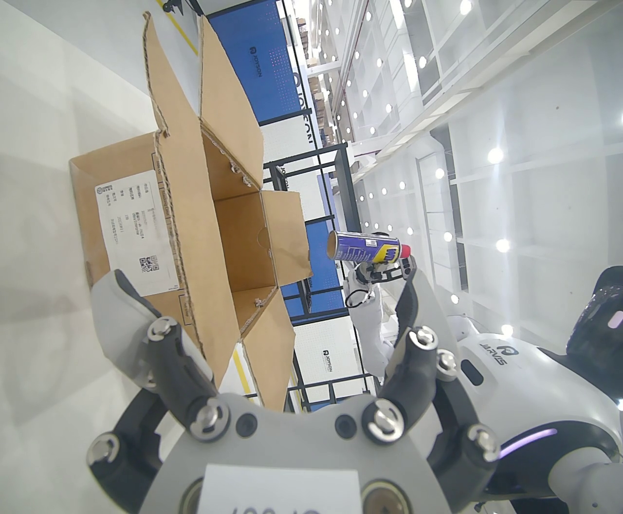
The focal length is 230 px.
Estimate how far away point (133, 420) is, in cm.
7.2
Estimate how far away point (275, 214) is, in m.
0.56
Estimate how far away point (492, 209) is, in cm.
408.9
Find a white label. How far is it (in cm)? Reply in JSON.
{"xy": [133, 222], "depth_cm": 24.3}
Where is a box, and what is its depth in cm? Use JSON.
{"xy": [172, 206], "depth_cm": 12.1}
